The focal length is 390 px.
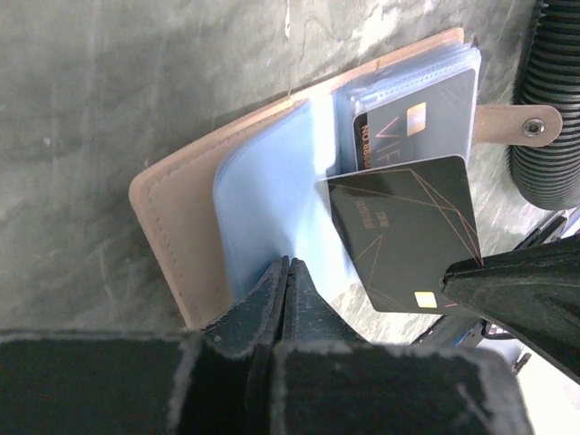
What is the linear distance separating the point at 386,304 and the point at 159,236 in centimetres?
11.7

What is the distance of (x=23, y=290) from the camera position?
0.097 m

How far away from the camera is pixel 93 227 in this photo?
10.2 cm

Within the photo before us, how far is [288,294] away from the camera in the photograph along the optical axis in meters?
0.105

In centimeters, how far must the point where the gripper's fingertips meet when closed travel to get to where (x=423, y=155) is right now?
6.8

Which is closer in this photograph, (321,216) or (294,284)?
(294,284)

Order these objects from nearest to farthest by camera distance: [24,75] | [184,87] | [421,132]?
1. [24,75]
2. [184,87]
3. [421,132]

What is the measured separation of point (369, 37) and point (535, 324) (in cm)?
12.3

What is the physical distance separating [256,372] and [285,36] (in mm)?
101

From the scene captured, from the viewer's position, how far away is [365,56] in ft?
0.466

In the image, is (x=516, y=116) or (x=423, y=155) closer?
(x=423, y=155)

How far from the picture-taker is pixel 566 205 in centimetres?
29.6

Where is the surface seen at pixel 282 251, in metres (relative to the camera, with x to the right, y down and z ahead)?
(-0.003, 0.012, 0.142)

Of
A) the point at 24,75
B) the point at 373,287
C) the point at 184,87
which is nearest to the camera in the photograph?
the point at 24,75

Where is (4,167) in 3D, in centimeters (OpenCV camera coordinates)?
(-6.0, -1.1, 8.5)

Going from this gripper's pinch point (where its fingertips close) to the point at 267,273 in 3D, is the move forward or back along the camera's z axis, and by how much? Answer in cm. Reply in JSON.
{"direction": "back", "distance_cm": 2.6}

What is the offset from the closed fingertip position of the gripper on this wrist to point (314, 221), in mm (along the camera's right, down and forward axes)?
(9, -17, 1)

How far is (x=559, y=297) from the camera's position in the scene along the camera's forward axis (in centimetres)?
12.9

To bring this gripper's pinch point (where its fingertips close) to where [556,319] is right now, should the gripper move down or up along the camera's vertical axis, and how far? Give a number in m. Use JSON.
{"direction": "down", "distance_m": 0.018}

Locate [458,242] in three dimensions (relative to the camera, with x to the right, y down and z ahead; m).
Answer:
(0.064, 0.010, 0.147)

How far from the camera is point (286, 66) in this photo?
121 millimetres

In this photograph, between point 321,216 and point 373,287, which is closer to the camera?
point 321,216

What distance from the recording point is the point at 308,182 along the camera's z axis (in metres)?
0.140

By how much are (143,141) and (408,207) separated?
0.304 feet

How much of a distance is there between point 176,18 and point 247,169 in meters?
0.043

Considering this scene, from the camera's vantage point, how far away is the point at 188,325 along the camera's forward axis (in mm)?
133

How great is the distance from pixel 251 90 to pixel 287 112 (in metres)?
0.015
